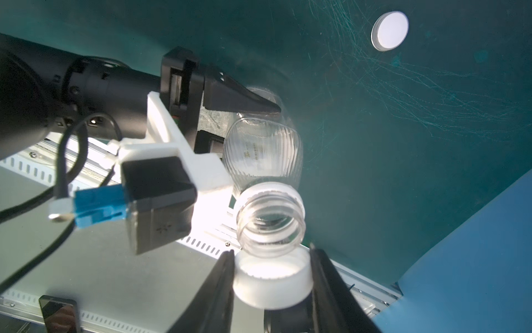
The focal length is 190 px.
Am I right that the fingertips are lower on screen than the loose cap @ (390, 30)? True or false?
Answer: true
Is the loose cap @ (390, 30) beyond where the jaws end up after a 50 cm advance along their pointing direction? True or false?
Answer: false
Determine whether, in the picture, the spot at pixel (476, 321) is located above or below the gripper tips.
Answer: below
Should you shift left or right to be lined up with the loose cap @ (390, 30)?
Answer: right
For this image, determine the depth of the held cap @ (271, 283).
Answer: ~7.6 cm
